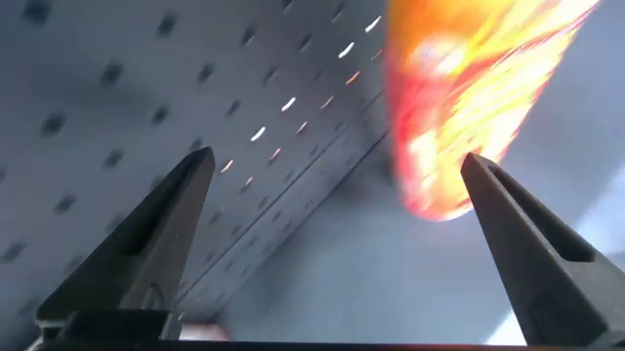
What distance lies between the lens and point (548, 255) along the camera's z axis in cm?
7.8

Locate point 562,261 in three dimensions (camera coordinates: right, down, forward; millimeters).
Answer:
(59, 19, 76)

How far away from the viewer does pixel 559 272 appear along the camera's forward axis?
0.075m

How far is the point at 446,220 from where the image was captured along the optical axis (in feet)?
0.769

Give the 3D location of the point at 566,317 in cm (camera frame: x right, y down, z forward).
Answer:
(5.7, 3.1, 7.2)

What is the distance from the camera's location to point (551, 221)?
8.9 centimetres

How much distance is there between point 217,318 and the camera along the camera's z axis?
0.782ft

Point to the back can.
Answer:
[469,97]

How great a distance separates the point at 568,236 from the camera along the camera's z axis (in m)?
0.084

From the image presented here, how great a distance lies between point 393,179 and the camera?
10.18 inches

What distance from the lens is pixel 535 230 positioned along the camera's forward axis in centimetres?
8.5
